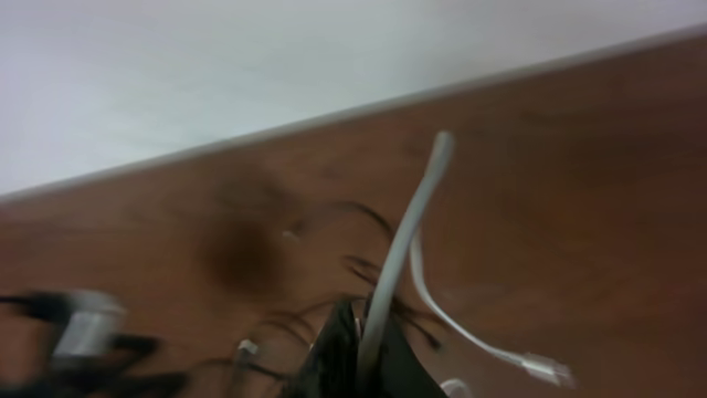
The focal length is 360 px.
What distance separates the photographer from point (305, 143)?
23.93 inches

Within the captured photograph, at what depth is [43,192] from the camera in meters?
0.779

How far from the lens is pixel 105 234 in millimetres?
675

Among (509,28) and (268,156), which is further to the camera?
(268,156)

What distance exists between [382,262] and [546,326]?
0.208 meters

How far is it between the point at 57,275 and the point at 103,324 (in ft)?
1.701

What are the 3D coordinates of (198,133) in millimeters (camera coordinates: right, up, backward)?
(-268, 113, -630)

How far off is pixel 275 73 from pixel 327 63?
0.076 m

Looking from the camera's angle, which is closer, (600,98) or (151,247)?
(600,98)

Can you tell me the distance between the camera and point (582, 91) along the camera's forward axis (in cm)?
49.3

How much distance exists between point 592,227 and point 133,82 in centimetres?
64.0

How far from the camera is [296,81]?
0.527 m

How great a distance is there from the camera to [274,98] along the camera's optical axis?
56.0 centimetres

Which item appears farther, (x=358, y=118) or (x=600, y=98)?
(x=358, y=118)

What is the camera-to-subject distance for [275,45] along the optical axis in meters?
0.464

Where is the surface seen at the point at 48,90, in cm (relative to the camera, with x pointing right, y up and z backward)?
(-43.7, 15.5, -51.3)

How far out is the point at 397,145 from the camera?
0.552 meters

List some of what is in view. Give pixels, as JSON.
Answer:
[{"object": "white cable", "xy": [411, 216]}]
